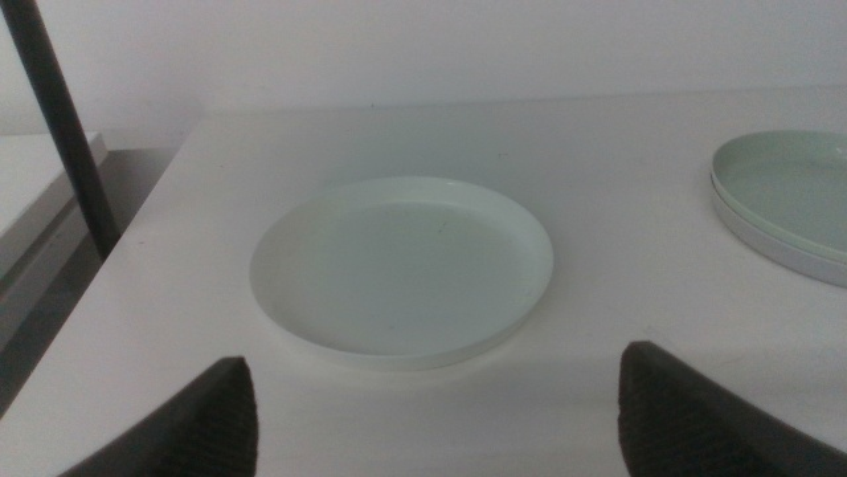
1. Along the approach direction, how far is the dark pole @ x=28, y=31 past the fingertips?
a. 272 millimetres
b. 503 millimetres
a
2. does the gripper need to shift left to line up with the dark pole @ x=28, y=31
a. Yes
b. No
a
